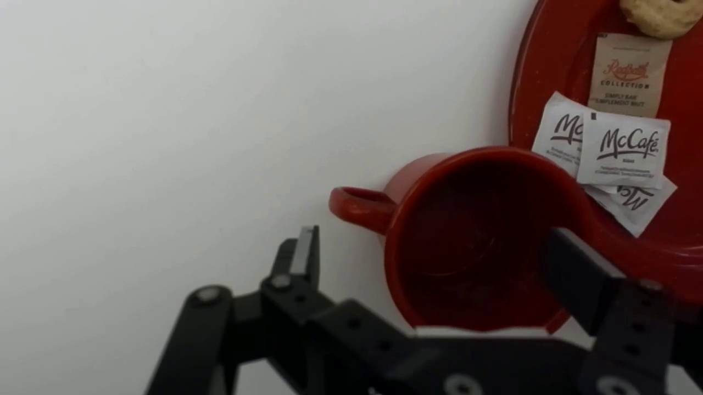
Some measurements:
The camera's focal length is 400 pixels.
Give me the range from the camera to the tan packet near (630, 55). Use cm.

23.4 centimetres

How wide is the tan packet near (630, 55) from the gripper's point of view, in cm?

4.2 centimetres

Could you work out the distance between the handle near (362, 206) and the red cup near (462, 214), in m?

0.090 metres

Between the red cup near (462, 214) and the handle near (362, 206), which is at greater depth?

the red cup

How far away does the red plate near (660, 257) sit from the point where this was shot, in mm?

243 millimetres

